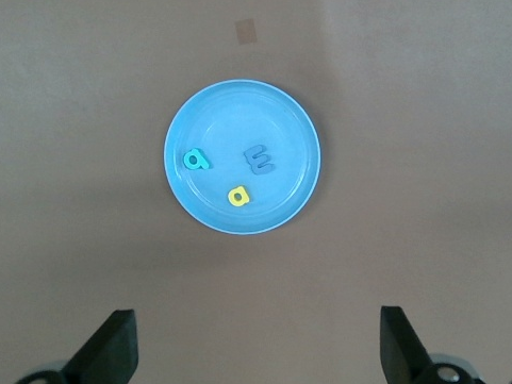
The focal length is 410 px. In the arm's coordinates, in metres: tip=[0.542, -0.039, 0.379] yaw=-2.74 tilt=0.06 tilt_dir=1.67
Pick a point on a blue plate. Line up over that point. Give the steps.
Blue plate: pixel (242, 144)
Where the gripper would land: (284, 164)
Error right in the picture: about -0.054 m
Error up in the picture: about 0.027 m
Picture right, in the arm's axes = (cos(yaw), sin(yaw)) = (cos(-2.74), sin(-2.74)) = (-0.920, -0.391)
Picture up, in the arm's axes = (-sin(yaw), cos(yaw)) = (0.391, -0.920)
Move = error right * picture right + error up * picture up = -0.054 * (-0.920, -0.391) + 0.027 * (0.391, -0.920) = (0.060, -0.004) m
Goal = tip + move = (0.542, -0.039) + (0.060, -0.004) = (0.602, -0.043) m
Length of the move = sqrt(0.060^2 + (-0.004)^2) = 0.060 m
Lined up to begin with (within 0.02 m)? 0.060 >= 0.02, so no
